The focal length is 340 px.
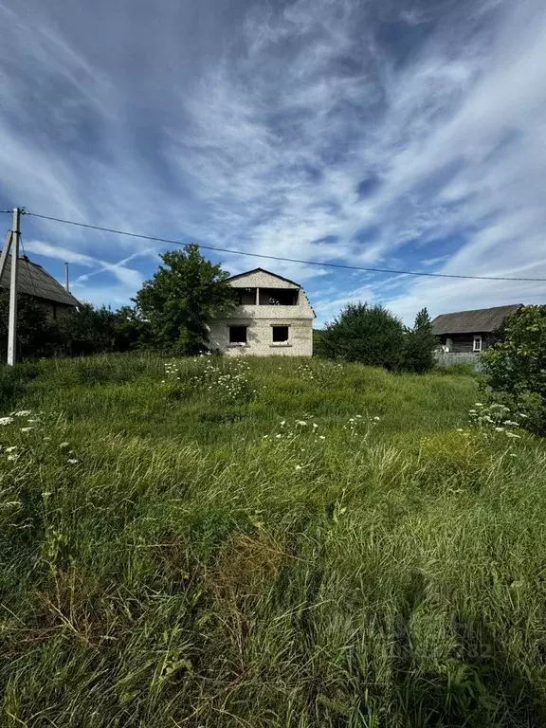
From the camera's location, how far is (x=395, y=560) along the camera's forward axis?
2.29 metres

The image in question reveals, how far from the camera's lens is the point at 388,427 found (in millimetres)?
6406

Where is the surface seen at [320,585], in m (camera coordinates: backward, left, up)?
(-2.07, -0.29, -1.35)

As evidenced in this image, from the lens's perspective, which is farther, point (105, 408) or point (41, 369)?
point (41, 369)

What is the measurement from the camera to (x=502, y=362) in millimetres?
6184

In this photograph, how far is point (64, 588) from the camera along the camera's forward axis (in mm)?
1916

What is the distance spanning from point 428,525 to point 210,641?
1765 mm

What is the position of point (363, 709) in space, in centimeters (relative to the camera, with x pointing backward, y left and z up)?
(-153, -41, -156)

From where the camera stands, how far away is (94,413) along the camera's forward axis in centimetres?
658

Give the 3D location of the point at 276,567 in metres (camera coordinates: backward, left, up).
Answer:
(-2.19, -0.02, -1.31)

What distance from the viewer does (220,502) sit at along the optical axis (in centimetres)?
279

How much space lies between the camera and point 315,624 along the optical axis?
1853mm

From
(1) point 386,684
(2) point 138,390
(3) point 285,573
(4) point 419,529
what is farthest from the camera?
(2) point 138,390

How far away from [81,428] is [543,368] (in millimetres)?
7203

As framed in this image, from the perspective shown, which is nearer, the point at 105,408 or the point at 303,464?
the point at 303,464

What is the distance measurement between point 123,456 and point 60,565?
1.33 m

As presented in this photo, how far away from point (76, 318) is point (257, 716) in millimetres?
19343

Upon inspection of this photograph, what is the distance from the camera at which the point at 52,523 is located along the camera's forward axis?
2.39m

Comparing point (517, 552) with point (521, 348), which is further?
point (521, 348)

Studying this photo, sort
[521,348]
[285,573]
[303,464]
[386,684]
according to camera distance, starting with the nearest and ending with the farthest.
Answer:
[386,684], [285,573], [303,464], [521,348]

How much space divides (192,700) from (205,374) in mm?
8923

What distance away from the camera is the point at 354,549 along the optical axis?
2365 millimetres

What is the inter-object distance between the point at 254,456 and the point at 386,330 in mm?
16590
